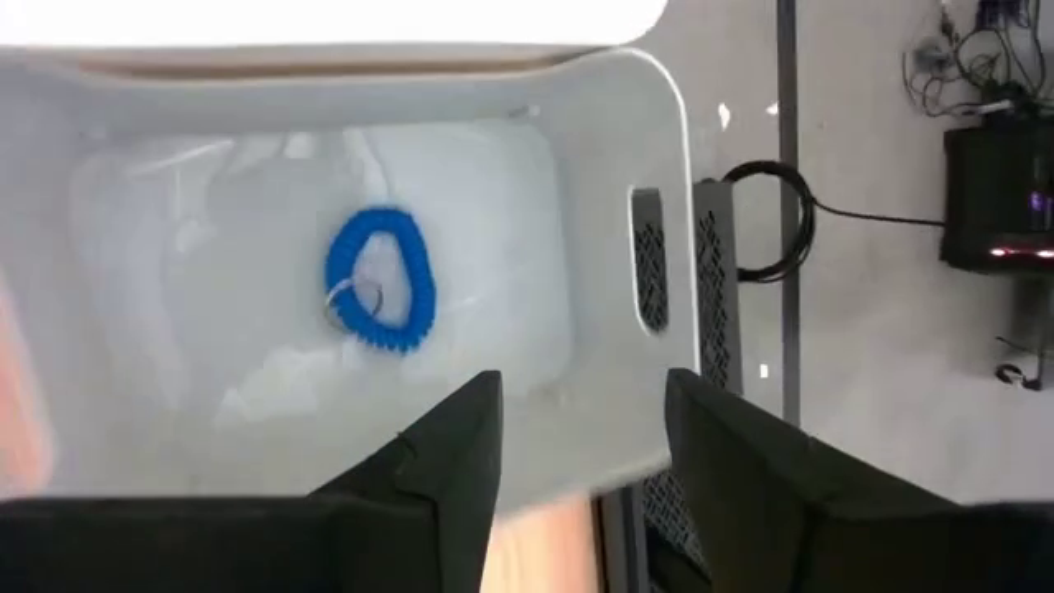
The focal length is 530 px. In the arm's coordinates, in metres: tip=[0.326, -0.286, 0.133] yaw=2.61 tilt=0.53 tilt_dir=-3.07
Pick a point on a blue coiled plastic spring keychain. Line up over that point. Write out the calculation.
Blue coiled plastic spring keychain: at (397, 338)
Where the gripper would land: (429, 326)
Gap right in the picture ~ -0.013 m
Gap up in the picture ~ -0.004 m
Picture right, in the arm's axes = (cos(yaw), sin(yaw)) = (cos(2.61), sin(2.61)) = (-0.862, 0.507)
Picture up, in the arm's axes = (-sin(yaw), cos(yaw)) = (-0.507, -0.862)
Move = gap right * picture right + gap up * picture up = -0.013 * (-0.862, 0.507) + (-0.004) * (-0.507, -0.862) = (0.013, -0.003) m
Goal = tip + move = (0.326, -0.286) + (0.013, -0.003) = (0.339, -0.289) m
Distance to move = sqrt(0.013**2 + (-0.003)**2) = 0.013 m
Lined up before the move (within 0.02 m)? 0.013 < 0.02, so yes
